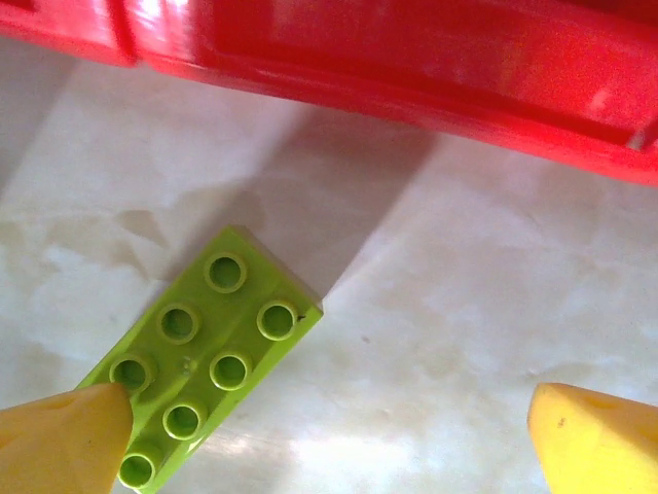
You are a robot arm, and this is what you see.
Is the green lego at column 205, row 350 leftwards compared to the claw? Answer yes or no.
yes
In the direction the gripper is pointing, how far off is the green lego at column 205, row 350? Give it in mm. A rough figure will do.
13 mm
What vertical correction in the tool frame aligns the tool tip with the green lego at column 205, row 350? Give it in mm. A rough figure will do.
up 5 mm
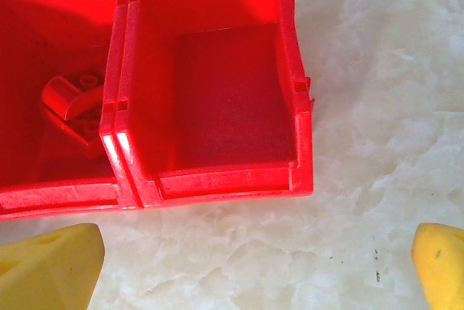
Is the red lego at column 72, row 97 leftwards compared to the claw? Answer yes or no.
yes
In the direction the gripper is pointing, how far off is the red lego at column 72, row 97? Give it in mm. A rough figure will do.
159 mm
